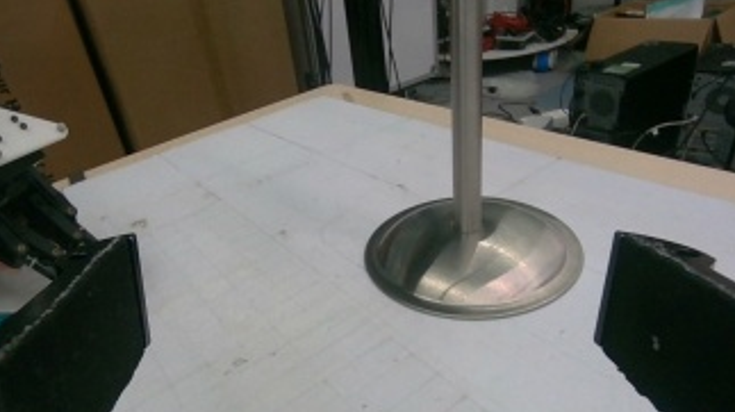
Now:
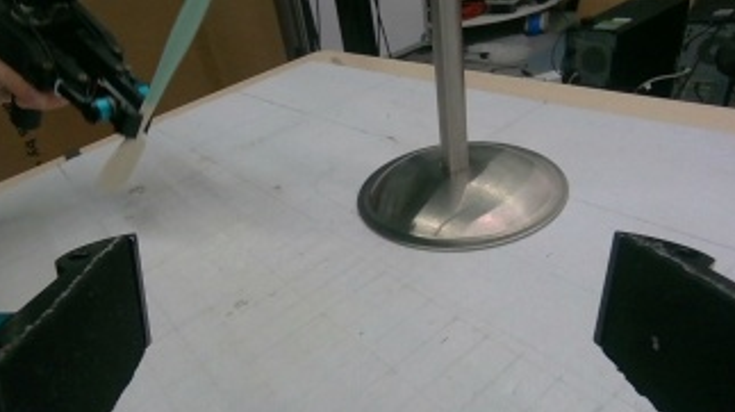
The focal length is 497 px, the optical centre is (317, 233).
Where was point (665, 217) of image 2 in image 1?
hidden
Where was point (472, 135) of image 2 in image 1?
[485, 189]
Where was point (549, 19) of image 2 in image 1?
[557, 57]
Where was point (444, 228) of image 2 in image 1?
[453, 292]
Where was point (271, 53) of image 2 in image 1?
[283, 82]
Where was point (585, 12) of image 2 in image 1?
[595, 55]
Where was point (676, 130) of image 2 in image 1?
[694, 200]
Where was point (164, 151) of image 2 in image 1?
[170, 182]
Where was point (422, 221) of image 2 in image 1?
[429, 282]
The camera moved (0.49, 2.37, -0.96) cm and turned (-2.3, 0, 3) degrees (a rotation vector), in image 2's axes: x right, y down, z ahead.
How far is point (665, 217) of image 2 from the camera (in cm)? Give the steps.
Match in image 1: hidden, so can't triangulate
Depth by eye ≈ 29.1 cm
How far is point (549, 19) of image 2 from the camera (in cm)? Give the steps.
Match in image 1: (557, 57)
Lens distortion: small
Without the rotation = (557, 57) rotated by (2.3, 0, -3) degrees = (551, 22)
Disparity in y = 22 - 19 = 3 px, too small to triangulate
Depth by eye ≈ 287.2 cm
